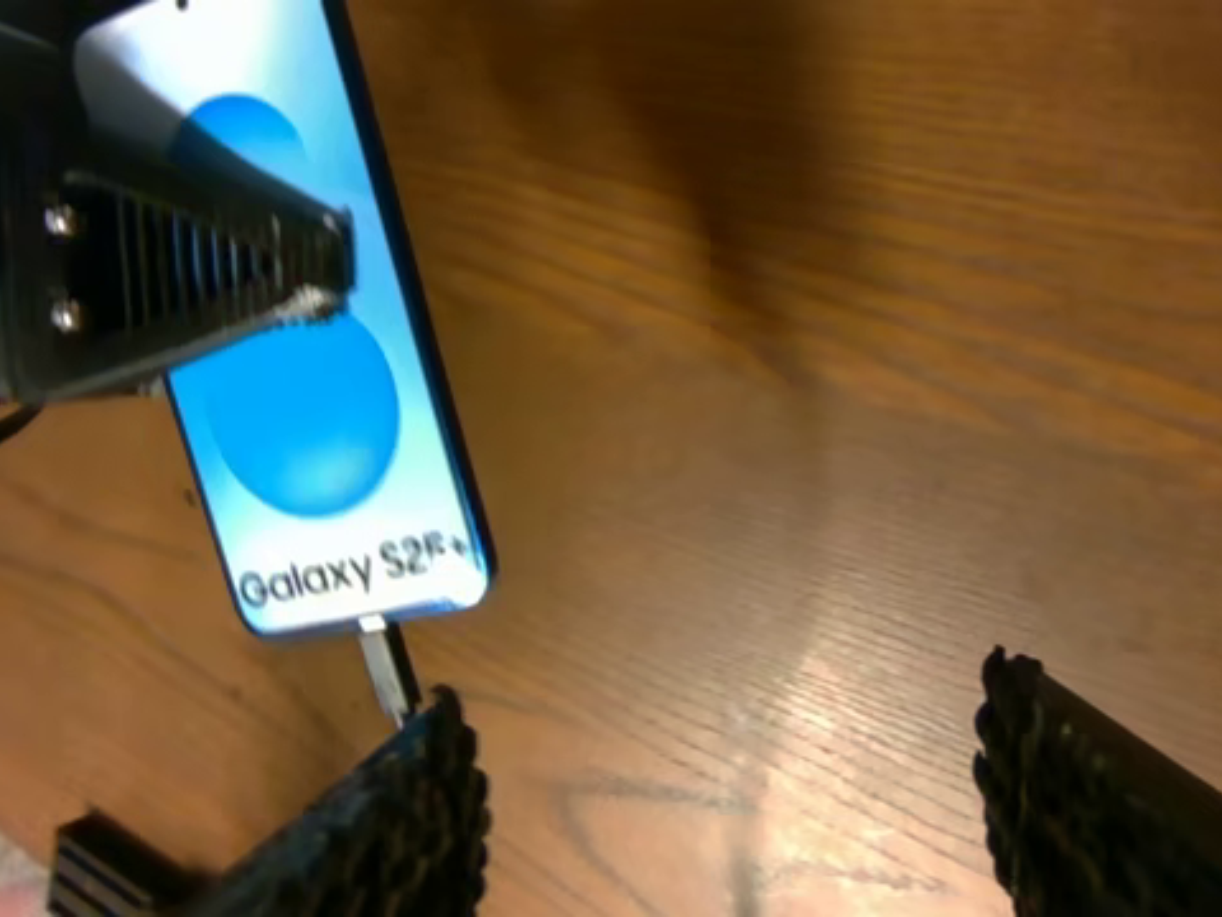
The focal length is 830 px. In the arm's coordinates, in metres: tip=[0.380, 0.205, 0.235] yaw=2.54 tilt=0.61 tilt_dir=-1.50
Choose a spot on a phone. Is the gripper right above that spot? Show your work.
Phone: pixel (316, 411)
Going straight down, the gripper lands at: (959, 567)
Error right in the image: about -0.121 m
Error up in the image: about 0.048 m
Image right, in the arm's axes = (cos(yaw), sin(yaw)) = (cos(2.54), sin(2.54)) = (-0.824, 0.566)
Image up, in the arm's axes = (-sin(yaw), cos(yaw)) = (-0.566, -0.824)
Move = error right * image right + error up * image up = -0.121 * (-0.824, 0.566) + 0.048 * (-0.566, -0.824) = (0.073, -0.108) m
Target = tip + move = (0.380, 0.205) + (0.073, -0.108) = (0.453, 0.097) m
Distance to move = sqrt(0.073^2 + (-0.108)^2) = 0.130 m
Lined up (within 0.02 m)? 0.130 >= 0.02, so no
